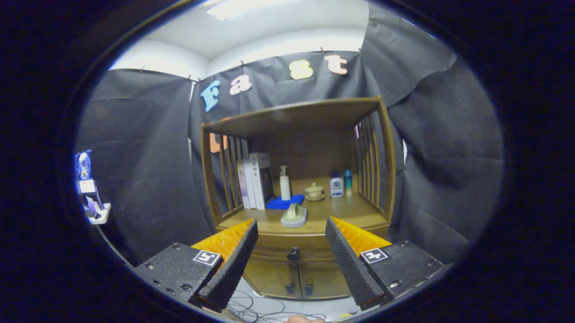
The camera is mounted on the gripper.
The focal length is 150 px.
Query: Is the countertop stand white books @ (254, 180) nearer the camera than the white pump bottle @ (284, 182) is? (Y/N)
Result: Y.
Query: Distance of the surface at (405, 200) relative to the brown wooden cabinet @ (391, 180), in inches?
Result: 29.8 in.
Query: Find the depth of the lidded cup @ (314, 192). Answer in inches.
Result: 24.3 in.
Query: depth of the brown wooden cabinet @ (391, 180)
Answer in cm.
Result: 30.2 cm.
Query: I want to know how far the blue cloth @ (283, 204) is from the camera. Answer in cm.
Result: 59.0 cm.
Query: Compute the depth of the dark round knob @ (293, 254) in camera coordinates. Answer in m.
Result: 0.303 m.
